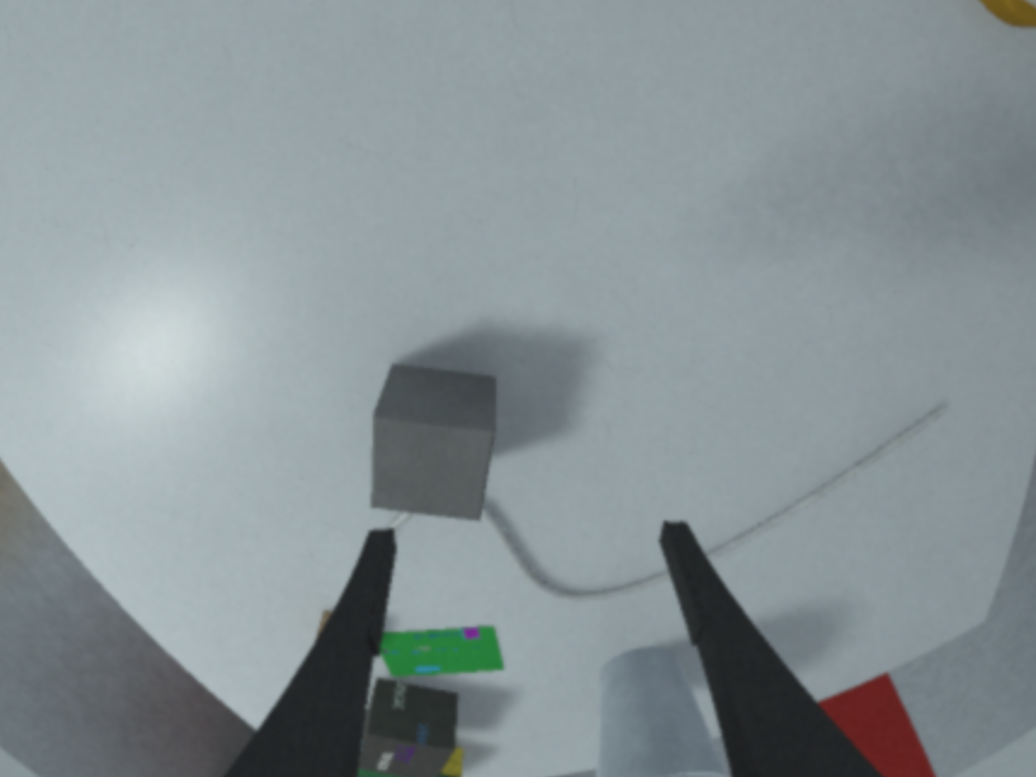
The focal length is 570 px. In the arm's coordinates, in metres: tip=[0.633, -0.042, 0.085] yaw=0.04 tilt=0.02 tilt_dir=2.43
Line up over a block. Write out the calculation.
Block: pixel (432, 441)
Going straight down, the gripper lands at: (515, 350)
Gap right in the picture ≈ -0.035 m
Gap up in the picture ≈ -0.019 m
Picture right, in the arm's axes = (cos(yaw), sin(yaw)) = (cos(0.04), sin(0.04)) = (0.999, 0.040)
Picture up, in the arm's axes = (-sin(yaw), cos(yaw)) = (-0.040, 0.999)
Move = gap right × picture right + gap up × picture up = -0.035 × (0.999, 0.040) + (-0.019) × (-0.040, 0.999) = (-0.034, -0.020) m
Target = tip + move = (0.633, -0.042) + (-0.034, -0.020) = (0.599, -0.062) m
Distance to move = √((-0.034)² + (-0.020)²) = 0.039 m
Already lined up (within 0.02 m)? 0.039 ≥ 0.02, so no
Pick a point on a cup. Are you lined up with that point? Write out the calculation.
Cup: pixel (652, 741)
Going straight down, the gripper lands at: (515, 350)
Gap right in the picture ≈ 0.084 m
Gap up in the picture ≈ -0.221 m
Picture right, in the arm's axes = (cos(yaw), sin(yaw)) = (cos(0.04), sin(0.04)) = (0.999, 0.040)
Picture up, in the arm's axes = (-sin(yaw), cos(yaw)) = (-0.040, 0.999)
Move = gap right × picture right + gap up × picture up = 0.084 × (0.999, 0.040) + (-0.221) × (-0.040, 0.999) = (0.093, -0.217) m
Target = tip + move = (0.633, -0.042) + (0.093, -0.217) = (0.726, -0.259) m
Distance to move = √(0.093² + (-0.217)²) = 0.236 m
Lined up (within 0.02 m)? 0.236 ≥ 0.02, so no
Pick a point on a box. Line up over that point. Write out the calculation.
Box: pixel (407, 729)
Going straight down, the gripper lands at: (515, 350)
Gap right in the picture ≈ -0.076 m
Gap up in the picture ≈ -0.271 m
Picture right, in the arm's axes = (cos(yaw), sin(yaw)) = (cos(0.04), sin(0.04)) = (0.999, 0.040)
Picture up, in the arm's axes = (-sin(yaw), cos(yaw)) = (-0.040, 0.999)
Move = gap right × picture right + gap up × picture up = -0.076 × (0.999, 0.040) + (-0.271) × (-0.040, 0.999) = (-0.065, -0.274) m
Target = tip + move = (0.633, -0.042) + (-0.065, -0.274) = (0.568, -0.316) m
Distance to move = √((-0.065)² + (-0.274)²) = 0.282 m
Already lined up (within 0.02 m)? 0.282 ≥ 0.02, so no
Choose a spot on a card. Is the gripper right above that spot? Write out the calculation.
Card: pixel (441, 652)
Going straight down, the gripper lands at: (515, 350)
Gap right in the picture ≈ -0.050 m
Gap up in the picture ≈ -0.226 m
Picture right, in the arm's axes = (cos(yaw), sin(yaw)) = (cos(0.04), sin(0.04)) = (0.999, 0.040)
Picture up, in the arm's axes = (-sin(yaw), cos(yaw)) = (-0.040, 0.999)
Move = gap right × picture right + gap up × picture up = -0.050 × (0.999, 0.040) + (-0.226) × (-0.040, 0.999) = (-0.041, -0.228) m
Target = tip + move = (0.633, -0.042) + (-0.041, -0.228) = (0.592, -0.270) m
Distance to move = √((-0.041)² + (-0.228)²) = 0.232 m
Lined up (within 0.02 m)? 0.232 ≥ 0.02, so no
